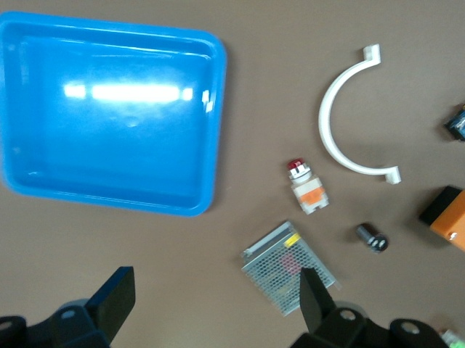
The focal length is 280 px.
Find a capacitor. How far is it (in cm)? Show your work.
Position in the image: (375, 239)
Edges: (361, 224), (384, 249)
Span in pixels = sqrt((384 - 361)^2 + (249 - 224)^2) = 34 px
Actual span: about 5.0 cm
Depth = focal length * actual span / span in pixels = 280 * 5.0 / 34 = 41.2 cm
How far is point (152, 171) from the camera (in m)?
0.448
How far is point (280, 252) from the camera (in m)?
0.425
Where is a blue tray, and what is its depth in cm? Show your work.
Position in the image: (110, 105)
Edges: (97, 203), (115, 22)
Span in pixels = sqrt((115 - 97)^2 + (203 - 22)^2) = 182 px
Actual span: about 26.1 cm
Depth = focal length * actual span / span in pixels = 280 * 26.1 / 182 = 40.2 cm
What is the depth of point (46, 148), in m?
0.448
